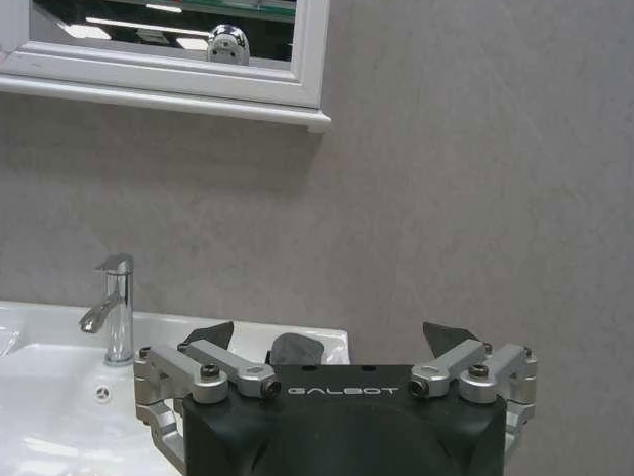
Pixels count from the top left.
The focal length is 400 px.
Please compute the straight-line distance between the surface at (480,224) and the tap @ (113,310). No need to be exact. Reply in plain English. In the real scene, the surface at (480,224) and the tap @ (113,310) are separated by 0.68 metres, point to point.
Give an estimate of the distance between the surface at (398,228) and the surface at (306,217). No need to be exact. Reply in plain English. The distance separating the surface at (398,228) and the surface at (306,217) is roughly 0.18 metres.
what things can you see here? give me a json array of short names ["sink", "tap", "mirror with white frame", "grey wall", "dark grey object on the sink edge", "robot gripper"]
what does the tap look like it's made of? it looks like shiny chromed metal.
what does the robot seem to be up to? it seems to be working at a bathroom sink, maybe about to pick up or use the dark grey thing on its edge, though it's hard to be sure.
